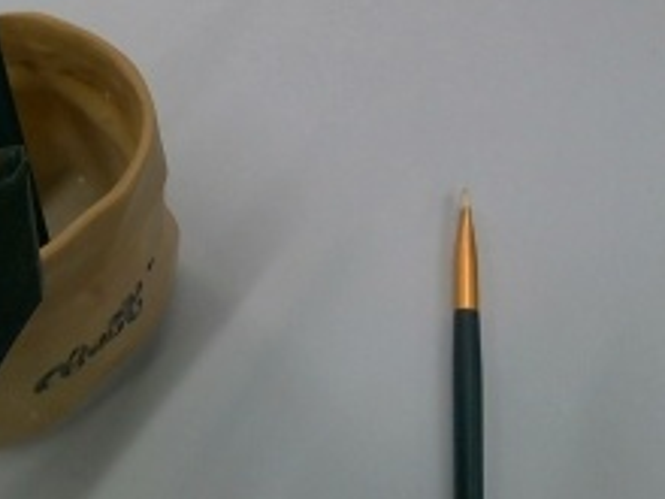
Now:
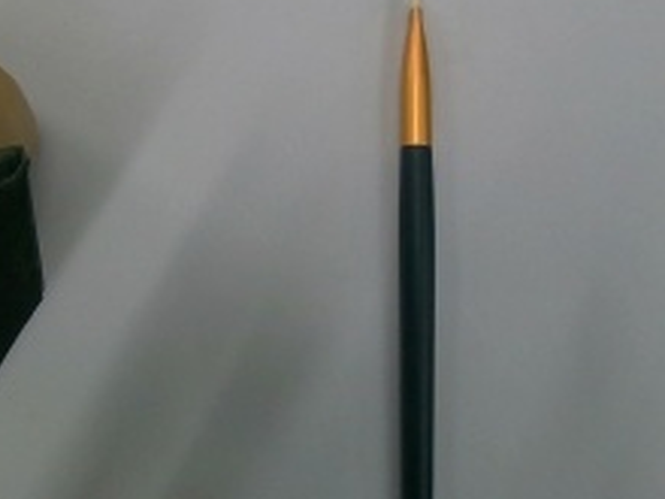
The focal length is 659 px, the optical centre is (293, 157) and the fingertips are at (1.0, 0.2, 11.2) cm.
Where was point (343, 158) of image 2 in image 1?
[407, 317]
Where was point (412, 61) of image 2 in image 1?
[463, 247]
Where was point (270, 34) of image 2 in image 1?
[354, 218]
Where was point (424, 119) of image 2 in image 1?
[473, 289]
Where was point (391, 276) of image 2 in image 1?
[446, 415]
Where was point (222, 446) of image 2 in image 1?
out of view
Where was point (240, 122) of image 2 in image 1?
[328, 281]
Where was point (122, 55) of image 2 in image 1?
[243, 222]
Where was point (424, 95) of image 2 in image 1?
[473, 271]
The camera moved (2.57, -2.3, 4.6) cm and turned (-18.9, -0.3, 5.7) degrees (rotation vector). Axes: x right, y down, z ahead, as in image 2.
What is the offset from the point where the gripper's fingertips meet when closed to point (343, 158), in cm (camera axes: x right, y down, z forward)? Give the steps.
Match in image 1: (407, 317)
Lens distortion: small
Corrected for the turn = (407, 317) rotated by (18.9, 0.3, -5.7) degrees = (412, 85)
Parallax in y = 85 - 158 = -73 px
Pixels from centre = 85 - 157 = -72 px
Depth = (focal length × move down - pixels from centre × move ahead) / parallax = (659 × (-2.3) - (-72) × 4.6) / (-73) = (-1515.7 - (-331.2)) / (-73) = -1184.5 / (-73) = 16.2 cm
Right of the camera = (x - centre x) × depth / focal length = (343 - 293) × 16.2 / 659 = 1.2 cm
Down from the camera = (y - centre y) × depth / focal length = (158 - 157) × 16.2 / 659 = 0.0 cm
From the fingertips = (right, down, depth) - fingertips = (1.2, 0.0, 16.2) - (1.0, 0.2, 11.2) = (0.2, -0.2, 5.0) cm
Between the fingers? no
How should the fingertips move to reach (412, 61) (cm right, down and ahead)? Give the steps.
Match in image 1: (463, 247)
Lens distortion: small
Corrected for the turn = (463, 247) rotated by (18.9, 0.3, -5.7) degrees = (466, 10)
Parallax in x = 466 - 412 = 54 px
Pixels from centre = 466 - 293 = 173 px
Depth = (focal length × move right - pixels from centre × move ahead) / parallax = (659 × 2.57 - 173 × 4.6) / 54 = (1693.63 - 795.8) / 54 = 897.83 / 54 = 16.6 cm
Right of the camera = (x - centre x) × depth / focal length = (412 - 293) × 16.6 / 659 = 3.0 cm
Down from the camera = (y - centre y) × depth / focal length = (61 - 157) × 16.6 / 659 = -2.4 cm
From the fingertips = (right, down, depth) - fingertips = (3.0, -2.4, 16.6) - (1.0, 0.2, 11.2) = (2.0, -2.6, 5.4) cm
Between the fingers? no
